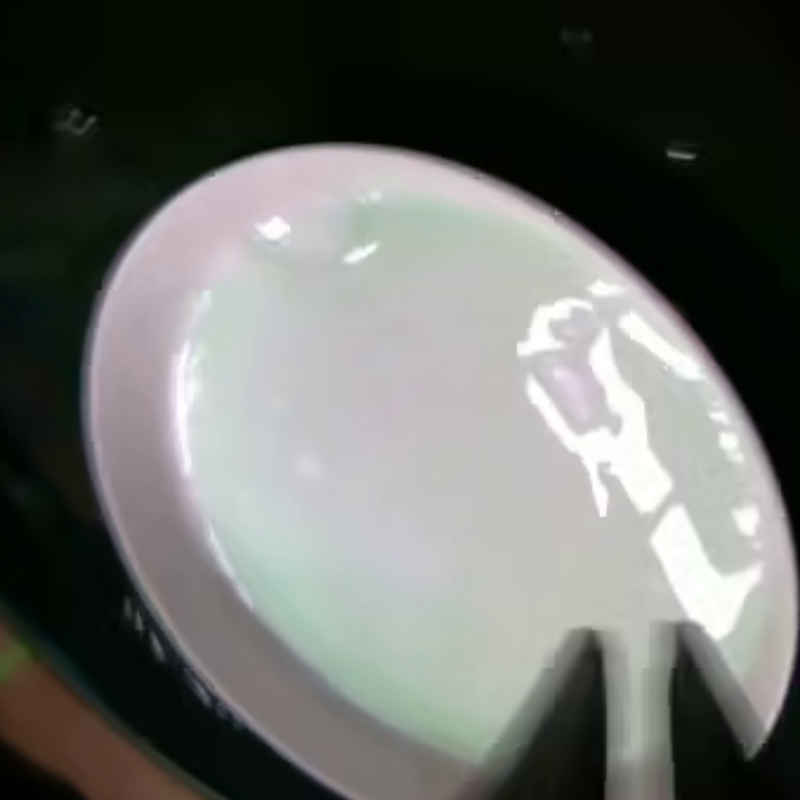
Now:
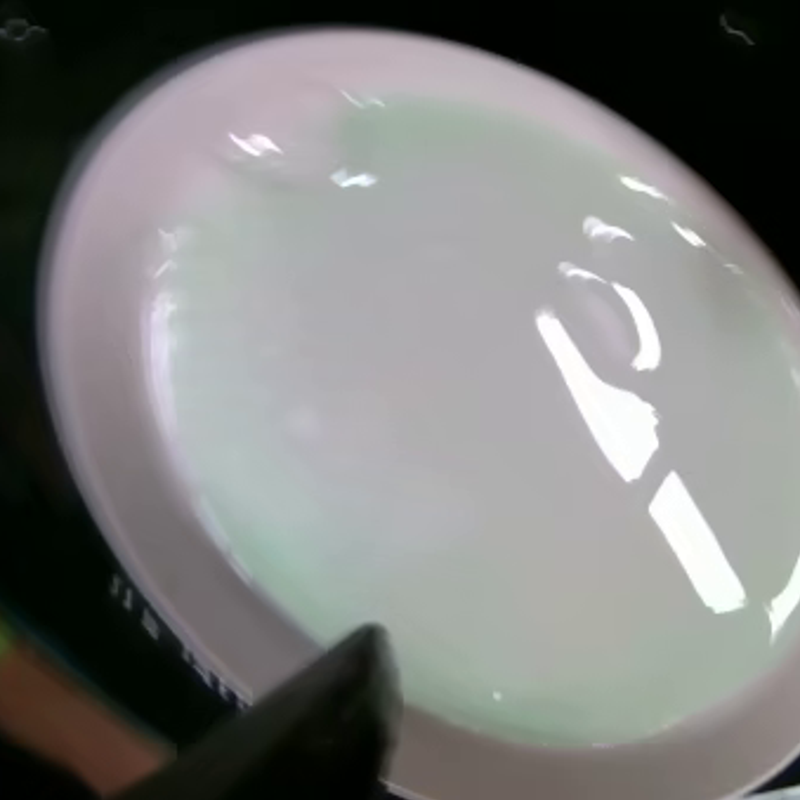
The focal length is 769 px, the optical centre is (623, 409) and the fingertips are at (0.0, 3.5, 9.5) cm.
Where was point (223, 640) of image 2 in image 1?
[221, 662]
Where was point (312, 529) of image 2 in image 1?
[313, 560]
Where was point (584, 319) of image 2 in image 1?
[554, 382]
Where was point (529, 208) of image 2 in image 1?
[500, 291]
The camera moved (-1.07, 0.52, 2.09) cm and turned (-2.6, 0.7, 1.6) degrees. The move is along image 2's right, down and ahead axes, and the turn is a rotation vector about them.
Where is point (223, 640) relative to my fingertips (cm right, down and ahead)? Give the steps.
In image 1: (221, 662)
Lens distortion: small
Without the rotation = (221, 662) rotated by (2.6, -0.7, -1.6) degrees = (221, 636)
Disparity in y = 636 - 640 = -4 px, too small to triangulate
Depth by eye ≈ 21.4 cm
Right of the camera ≈ -11.3 cm
Down from the camera ≈ 6.5 cm
From the fingertips = (right, down, depth) - fingertips = (-11.3, 6.5, 21.4) - (0.0, 3.5, 9.5) = (-11.3, 3.0, 11.9) cm
Between the fingers? no
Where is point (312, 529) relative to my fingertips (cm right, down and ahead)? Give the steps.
In image 1: (313, 560)
Lens distortion: small
Without the rotation = (313, 560) rotated by (2.6, -0.7, -1.6) degrees = (308, 533)
Disparity in x = 308 - 312 = -4 px, too small to triangulate
Depth by eye ≈ 19.8 cm
Right of the camera = (x - centre x) * depth / focal length = (312 - 623) * 19.8 / 769 = -8.0 cm
Down from the camera = (y - centre y) * depth / focal length = (529 - 409) * 19.8 / 769 = 3.1 cm
From the fingertips = (right, down, depth) - fingertips = (-8.0, 3.1, 19.8) - (0.0, 3.5, 9.5) = (-8.0, -0.4, 10.3) cm
Between the fingers? no
